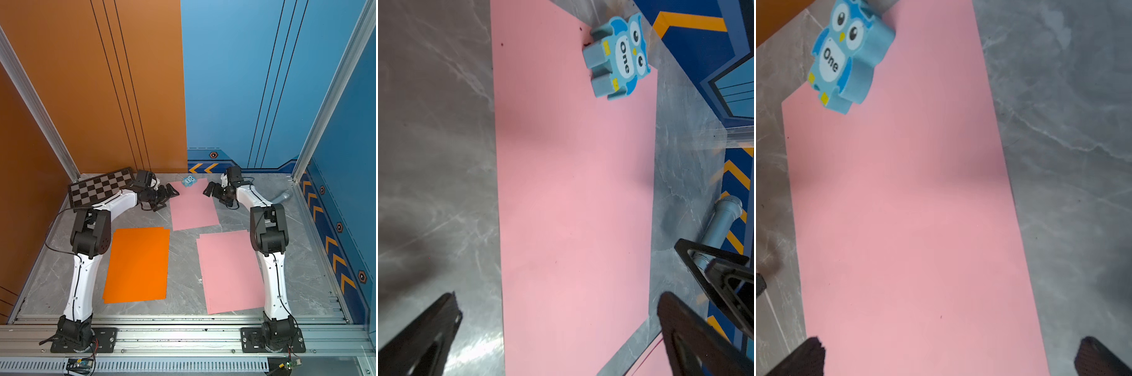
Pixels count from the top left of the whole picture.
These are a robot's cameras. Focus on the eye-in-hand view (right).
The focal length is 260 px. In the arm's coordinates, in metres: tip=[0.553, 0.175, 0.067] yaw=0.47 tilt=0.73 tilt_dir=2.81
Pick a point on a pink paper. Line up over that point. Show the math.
Pink paper: pixel (908, 238)
Where the gripper would land: (1003, 308)
Gap right in the image ≈ -0.066 m
Gap up in the image ≈ 0.031 m
Image right, in the arm's axes = (cos(yaw), sin(yaw)) = (cos(0.47), sin(0.47)) = (0.892, 0.453)
Image up, in the arm's axes = (-sin(yaw), cos(yaw)) = (-0.453, 0.892)
Move = gap right * image right + gap up * image up = -0.066 * (0.892, 0.453) + 0.031 * (-0.453, 0.892) = (-0.073, -0.002) m
Goal = tip + move = (0.553, 0.175) + (-0.073, -0.002) = (0.480, 0.173) m
Distance to move = sqrt((-0.073)^2 + (-0.002)^2) = 0.073 m
Lined up already (within 0.02 m)? 0.073 >= 0.02, so no
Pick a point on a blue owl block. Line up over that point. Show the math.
Blue owl block: pixel (847, 46)
Where the gripper would land: (1003, 308)
Gap right in the image ≈ -0.105 m
Gap up in the image ≈ 0.155 m
Image right, in the arm's axes = (cos(yaw), sin(yaw)) = (cos(0.47), sin(0.47)) = (0.892, 0.453)
Image up, in the arm's axes = (-sin(yaw), cos(yaw)) = (-0.453, 0.892)
Move = gap right * image right + gap up * image up = -0.105 * (0.892, 0.453) + 0.155 * (-0.453, 0.892) = (-0.164, 0.091) m
Goal = tip + move = (0.553, 0.175) + (-0.164, 0.091) = (0.389, 0.266) m
Distance to move = sqrt((-0.164)^2 + 0.091^2) = 0.188 m
Lined up already (within 0.02 m)? 0.188 >= 0.02, so no
